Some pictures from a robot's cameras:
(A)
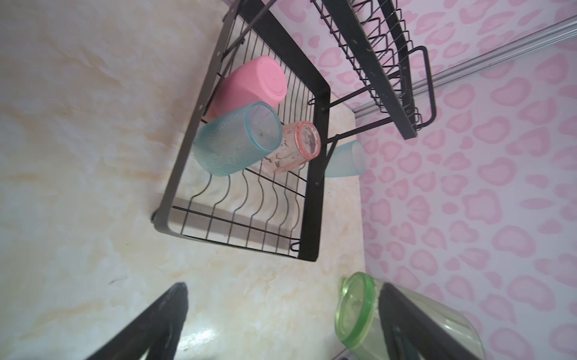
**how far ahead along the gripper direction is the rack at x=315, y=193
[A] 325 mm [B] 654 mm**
A

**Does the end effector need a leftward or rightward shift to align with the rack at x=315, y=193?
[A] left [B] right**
B

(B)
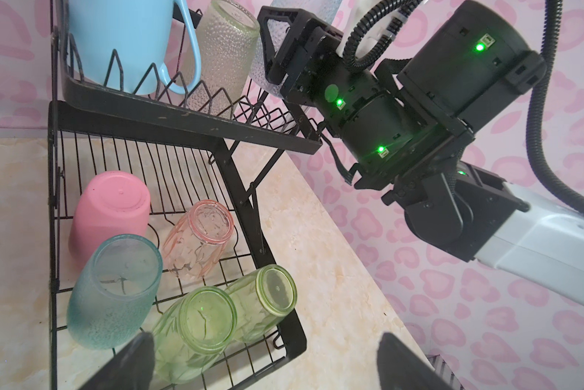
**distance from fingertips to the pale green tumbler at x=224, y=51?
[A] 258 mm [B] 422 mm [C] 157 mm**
A

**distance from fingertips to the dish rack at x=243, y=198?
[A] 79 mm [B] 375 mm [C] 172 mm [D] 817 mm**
B

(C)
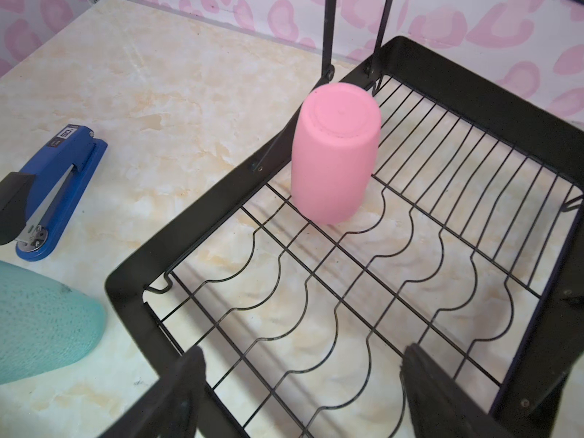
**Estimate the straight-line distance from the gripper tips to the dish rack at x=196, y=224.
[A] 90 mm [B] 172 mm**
B

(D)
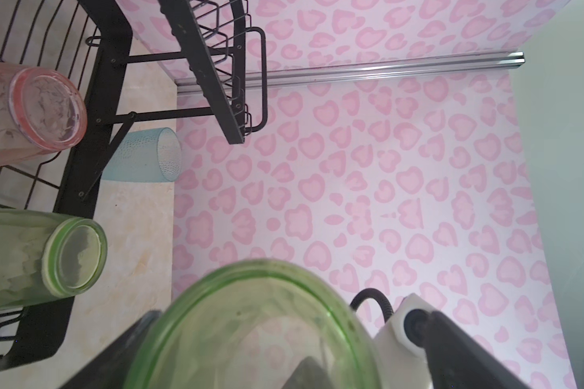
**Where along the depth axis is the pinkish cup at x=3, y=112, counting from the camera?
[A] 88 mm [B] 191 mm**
B

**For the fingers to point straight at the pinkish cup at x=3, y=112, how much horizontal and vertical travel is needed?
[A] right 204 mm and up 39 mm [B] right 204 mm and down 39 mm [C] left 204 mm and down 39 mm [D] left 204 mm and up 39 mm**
D

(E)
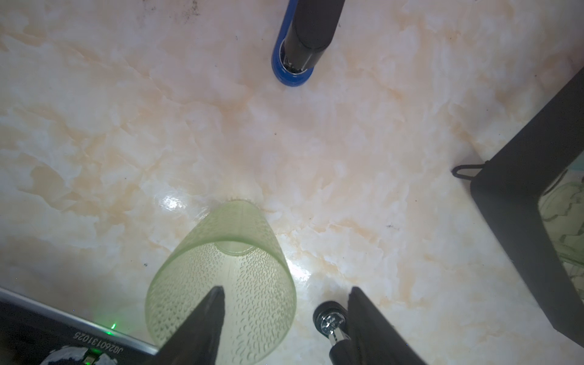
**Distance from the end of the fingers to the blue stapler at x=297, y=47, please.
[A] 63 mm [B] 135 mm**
B

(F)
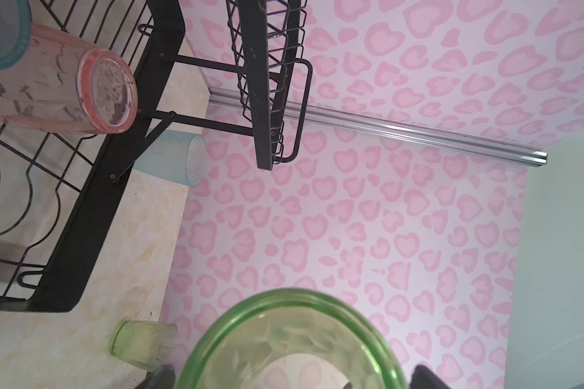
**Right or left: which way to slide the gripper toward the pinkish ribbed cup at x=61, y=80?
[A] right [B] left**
B

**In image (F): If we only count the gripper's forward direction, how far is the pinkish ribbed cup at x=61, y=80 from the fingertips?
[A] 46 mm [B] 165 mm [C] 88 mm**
B

